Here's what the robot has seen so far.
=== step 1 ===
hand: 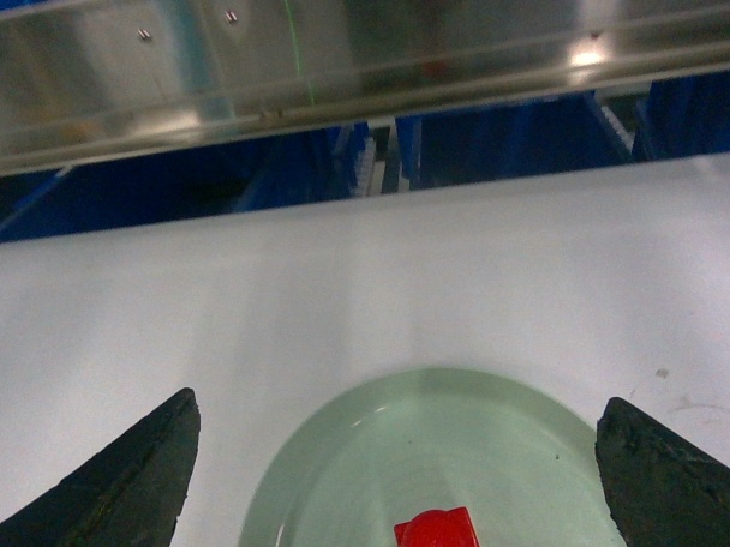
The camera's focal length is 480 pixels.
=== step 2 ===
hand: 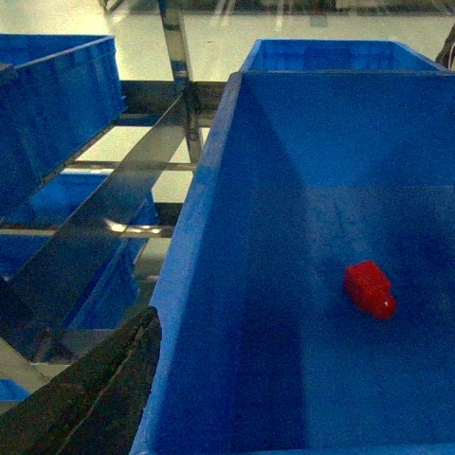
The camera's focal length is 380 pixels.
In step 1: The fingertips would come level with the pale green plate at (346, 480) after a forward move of 9 centimetres.
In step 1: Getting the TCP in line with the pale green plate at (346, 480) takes 1 centimetre left and 14 centimetres down.
